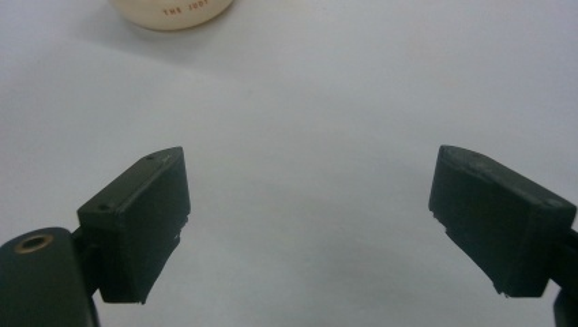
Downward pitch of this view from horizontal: 62°
